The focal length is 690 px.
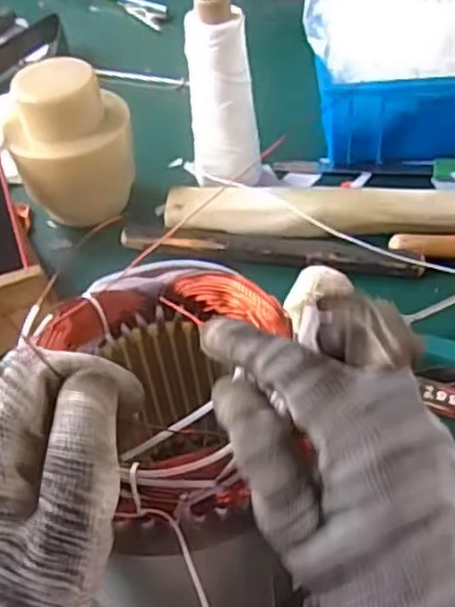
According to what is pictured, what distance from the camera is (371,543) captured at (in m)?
0.228

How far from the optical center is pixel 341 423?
237 millimetres

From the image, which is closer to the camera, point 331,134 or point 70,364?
point 70,364

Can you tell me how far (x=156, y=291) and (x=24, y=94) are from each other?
0.339 meters

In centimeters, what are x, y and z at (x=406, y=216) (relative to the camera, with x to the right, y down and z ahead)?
(15.5, -7.3, 61.0)

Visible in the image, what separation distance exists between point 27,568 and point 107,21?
0.881 metres

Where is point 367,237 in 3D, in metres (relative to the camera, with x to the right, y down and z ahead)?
(0.123, -0.056, 0.615)

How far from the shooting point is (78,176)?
632 mm

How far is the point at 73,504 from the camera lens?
0.715ft

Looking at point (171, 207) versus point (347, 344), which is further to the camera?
point (171, 207)

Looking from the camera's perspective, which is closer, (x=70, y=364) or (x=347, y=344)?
(x=70, y=364)

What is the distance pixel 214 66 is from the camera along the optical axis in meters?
0.621

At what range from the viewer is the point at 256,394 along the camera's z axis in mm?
251

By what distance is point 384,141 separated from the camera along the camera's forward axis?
0.686 meters

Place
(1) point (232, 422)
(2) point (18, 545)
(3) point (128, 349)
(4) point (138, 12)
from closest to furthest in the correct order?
(2) point (18, 545)
(1) point (232, 422)
(3) point (128, 349)
(4) point (138, 12)

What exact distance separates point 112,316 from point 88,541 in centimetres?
16.0

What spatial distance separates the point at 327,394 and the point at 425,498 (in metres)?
0.052

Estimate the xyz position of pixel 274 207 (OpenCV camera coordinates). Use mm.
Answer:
(42, -83, 629)

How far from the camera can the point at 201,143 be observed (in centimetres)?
66.3

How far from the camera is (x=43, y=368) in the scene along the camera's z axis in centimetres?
23.1

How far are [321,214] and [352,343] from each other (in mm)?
380

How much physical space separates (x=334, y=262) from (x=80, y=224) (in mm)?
243

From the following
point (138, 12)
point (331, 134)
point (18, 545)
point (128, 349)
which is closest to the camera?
point (18, 545)
